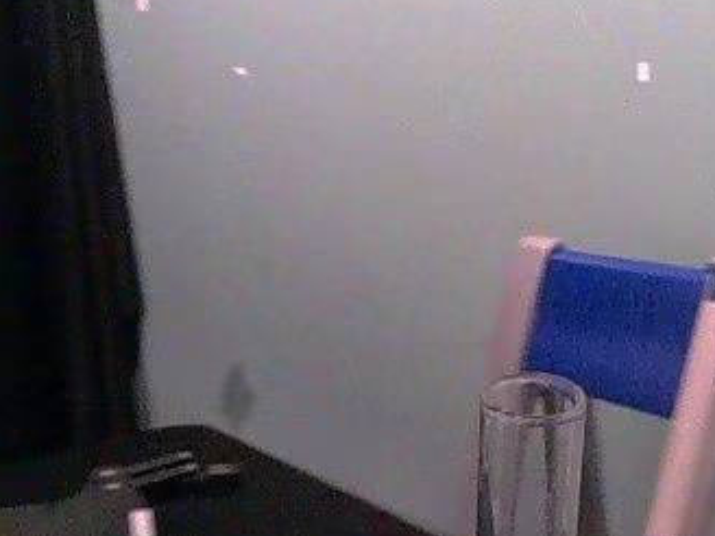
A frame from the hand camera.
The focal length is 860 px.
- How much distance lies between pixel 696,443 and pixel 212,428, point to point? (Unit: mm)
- Roughly 717mm in a straight line.
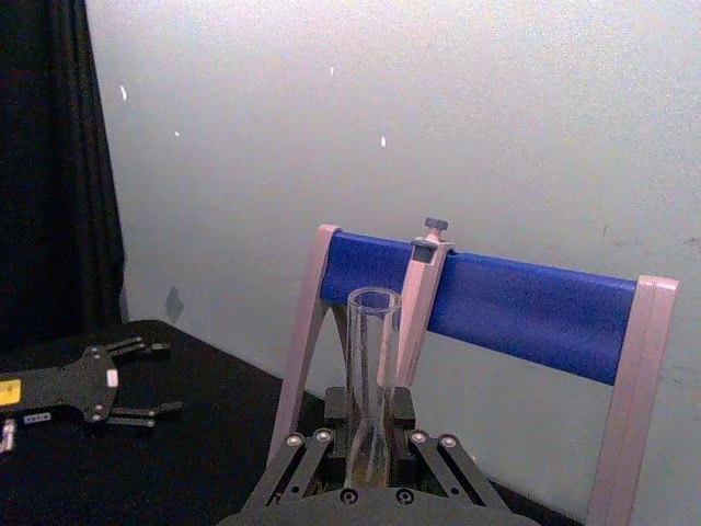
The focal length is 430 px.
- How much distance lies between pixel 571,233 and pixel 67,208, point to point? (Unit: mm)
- Roughly 961mm in a straight line.
